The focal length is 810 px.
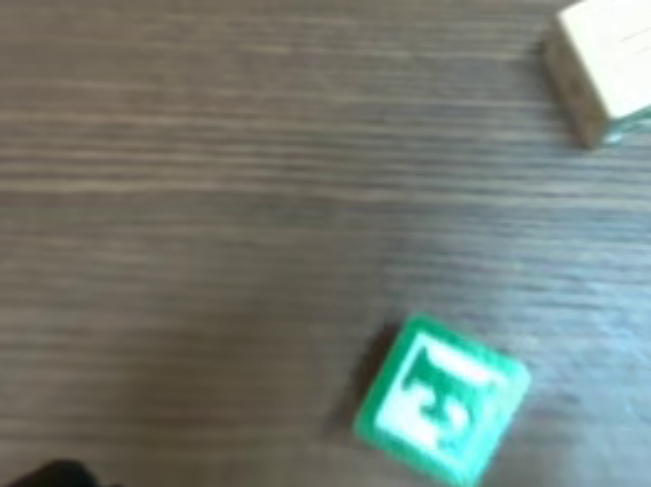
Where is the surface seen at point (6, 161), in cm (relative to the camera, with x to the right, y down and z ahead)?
(-8.5, -2.2, 23.6)

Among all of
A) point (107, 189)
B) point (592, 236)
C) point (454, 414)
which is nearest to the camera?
point (454, 414)

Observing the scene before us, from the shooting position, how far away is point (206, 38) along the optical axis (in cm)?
23.5

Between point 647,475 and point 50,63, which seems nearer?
point 647,475

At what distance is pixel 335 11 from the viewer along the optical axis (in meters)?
0.231

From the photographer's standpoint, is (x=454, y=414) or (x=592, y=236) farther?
(x=592, y=236)

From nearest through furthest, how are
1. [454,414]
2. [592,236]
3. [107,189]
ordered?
[454,414]
[592,236]
[107,189]

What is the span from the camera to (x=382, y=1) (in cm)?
23.0

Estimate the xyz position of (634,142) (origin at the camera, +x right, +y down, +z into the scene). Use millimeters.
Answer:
(86, -28, 212)

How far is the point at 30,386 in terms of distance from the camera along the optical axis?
0.223m

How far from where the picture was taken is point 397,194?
0.219 m

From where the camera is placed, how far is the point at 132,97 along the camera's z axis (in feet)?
0.768

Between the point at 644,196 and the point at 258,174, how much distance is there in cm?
10.6

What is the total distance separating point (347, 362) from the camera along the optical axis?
0.699 feet

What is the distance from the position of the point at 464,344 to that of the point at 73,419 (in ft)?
0.345

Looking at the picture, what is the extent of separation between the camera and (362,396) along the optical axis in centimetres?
21.1

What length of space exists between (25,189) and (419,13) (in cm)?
11.8

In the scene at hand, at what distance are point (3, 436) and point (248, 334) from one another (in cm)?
6.6

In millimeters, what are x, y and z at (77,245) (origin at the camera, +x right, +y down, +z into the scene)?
(-64, 1, 228)

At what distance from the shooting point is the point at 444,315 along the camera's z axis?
0.212 metres

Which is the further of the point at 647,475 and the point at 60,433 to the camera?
the point at 60,433

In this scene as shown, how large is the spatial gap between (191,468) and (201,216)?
0.066m

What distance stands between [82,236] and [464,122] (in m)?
0.107
